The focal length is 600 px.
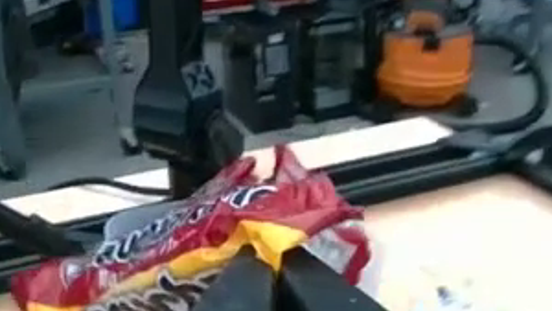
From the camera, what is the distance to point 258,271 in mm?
91

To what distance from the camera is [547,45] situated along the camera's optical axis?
162.71 inches

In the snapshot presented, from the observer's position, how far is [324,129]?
301.4 centimetres

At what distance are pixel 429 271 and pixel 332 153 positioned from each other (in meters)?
0.24

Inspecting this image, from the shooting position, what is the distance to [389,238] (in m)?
0.60

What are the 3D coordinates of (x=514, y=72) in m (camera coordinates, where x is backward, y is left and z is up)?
(-3.579, -1.343, 0.471)

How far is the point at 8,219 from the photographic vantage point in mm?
496

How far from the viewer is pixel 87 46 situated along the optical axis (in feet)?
10.02

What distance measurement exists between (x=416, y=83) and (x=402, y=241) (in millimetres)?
2558

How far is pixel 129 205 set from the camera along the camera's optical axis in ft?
2.15

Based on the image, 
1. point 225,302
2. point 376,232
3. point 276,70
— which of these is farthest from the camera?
point 276,70

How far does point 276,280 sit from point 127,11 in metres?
3.72

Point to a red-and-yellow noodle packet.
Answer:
(168,280)

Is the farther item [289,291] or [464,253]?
[464,253]

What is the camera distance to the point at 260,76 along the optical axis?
2935 mm

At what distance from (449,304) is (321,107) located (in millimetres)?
2728

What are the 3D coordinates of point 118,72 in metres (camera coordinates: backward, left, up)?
(-2.866, 0.782, 0.407)

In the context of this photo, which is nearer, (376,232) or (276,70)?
(376,232)
